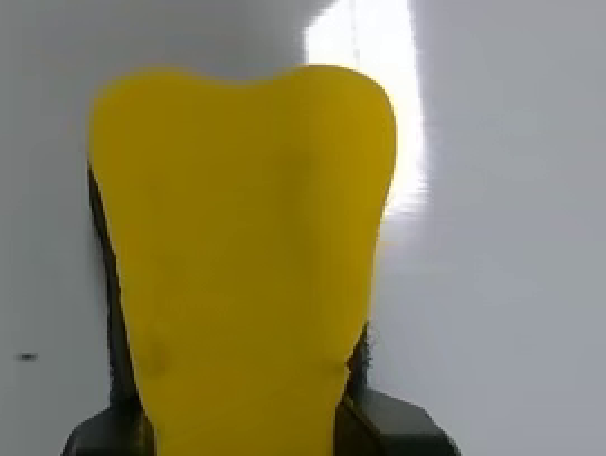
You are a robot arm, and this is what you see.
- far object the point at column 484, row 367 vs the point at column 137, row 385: point at column 484, row 367
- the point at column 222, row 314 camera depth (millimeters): 90
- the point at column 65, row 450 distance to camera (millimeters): 76
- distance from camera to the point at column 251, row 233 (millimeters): 92
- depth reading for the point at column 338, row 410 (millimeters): 88
